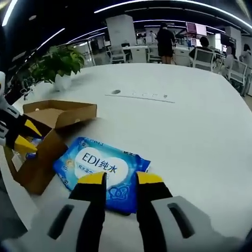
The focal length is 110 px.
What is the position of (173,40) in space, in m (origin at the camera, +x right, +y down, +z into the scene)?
(1.131, -1.970, 1.831)

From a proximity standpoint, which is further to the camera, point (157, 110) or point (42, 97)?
point (42, 97)

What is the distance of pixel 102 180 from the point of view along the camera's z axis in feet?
0.293

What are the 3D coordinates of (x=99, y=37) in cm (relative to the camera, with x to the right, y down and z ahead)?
(-133.4, -466.6, 436.7)

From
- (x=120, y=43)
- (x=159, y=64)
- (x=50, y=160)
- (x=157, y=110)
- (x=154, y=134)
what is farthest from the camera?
(x=120, y=43)

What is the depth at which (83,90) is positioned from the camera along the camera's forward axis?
1.866 feet

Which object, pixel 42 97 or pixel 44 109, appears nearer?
pixel 44 109

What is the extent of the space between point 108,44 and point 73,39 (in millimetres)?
2135

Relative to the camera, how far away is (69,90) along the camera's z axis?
611 millimetres

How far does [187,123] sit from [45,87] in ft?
4.022

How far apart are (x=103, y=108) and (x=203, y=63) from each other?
2.471 m

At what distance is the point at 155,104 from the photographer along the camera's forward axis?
370 mm

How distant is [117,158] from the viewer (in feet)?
0.662

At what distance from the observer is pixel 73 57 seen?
1.816ft

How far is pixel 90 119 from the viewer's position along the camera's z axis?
1.165 ft

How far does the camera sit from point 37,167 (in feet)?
0.552

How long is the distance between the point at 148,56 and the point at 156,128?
303.0 centimetres
